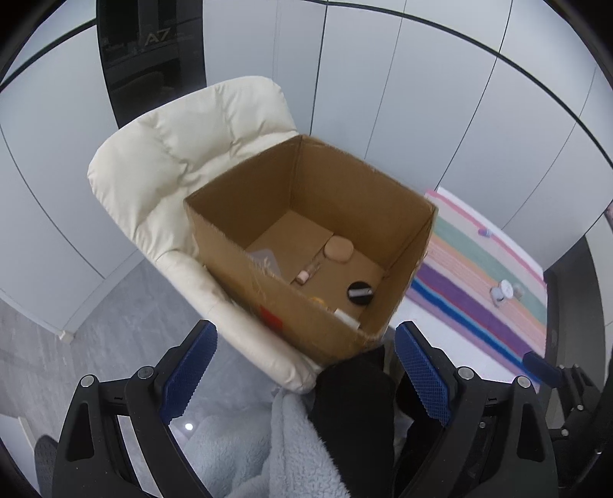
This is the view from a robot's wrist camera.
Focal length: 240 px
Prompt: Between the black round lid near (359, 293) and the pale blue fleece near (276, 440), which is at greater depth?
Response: The black round lid

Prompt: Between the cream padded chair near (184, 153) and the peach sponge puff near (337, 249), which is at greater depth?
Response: The peach sponge puff

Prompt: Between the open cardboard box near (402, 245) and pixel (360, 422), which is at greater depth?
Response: The open cardboard box near (402, 245)

